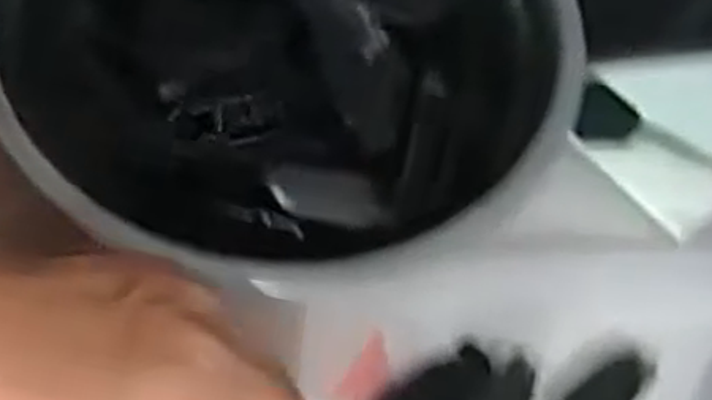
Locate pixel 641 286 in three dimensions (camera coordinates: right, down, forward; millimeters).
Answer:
(100, 31, 393)

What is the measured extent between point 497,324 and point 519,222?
0.041 metres

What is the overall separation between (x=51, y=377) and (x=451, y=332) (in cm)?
17.6

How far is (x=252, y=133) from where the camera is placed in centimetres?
36.0

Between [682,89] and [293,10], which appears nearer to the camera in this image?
[293,10]

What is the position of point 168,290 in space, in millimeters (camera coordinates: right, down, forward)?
(-45, 22, 252)

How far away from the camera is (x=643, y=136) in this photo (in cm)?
42.2

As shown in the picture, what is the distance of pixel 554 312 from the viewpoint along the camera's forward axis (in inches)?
15.13

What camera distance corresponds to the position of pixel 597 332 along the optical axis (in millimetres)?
386

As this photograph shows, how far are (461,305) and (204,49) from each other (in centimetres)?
12.9

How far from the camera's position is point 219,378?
0.785 feet

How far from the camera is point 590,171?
0.415 metres

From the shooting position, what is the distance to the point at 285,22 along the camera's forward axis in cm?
37.7

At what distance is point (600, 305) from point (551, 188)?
0.154 feet

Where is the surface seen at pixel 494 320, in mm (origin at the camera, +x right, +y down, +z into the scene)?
(47, 42, 380)

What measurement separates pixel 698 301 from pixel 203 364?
0.223 metres

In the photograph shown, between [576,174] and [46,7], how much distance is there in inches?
8.19

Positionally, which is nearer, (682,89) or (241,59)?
(241,59)

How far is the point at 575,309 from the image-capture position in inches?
15.18

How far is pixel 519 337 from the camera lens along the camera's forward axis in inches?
15.03

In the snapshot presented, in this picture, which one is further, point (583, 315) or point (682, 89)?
point (682, 89)
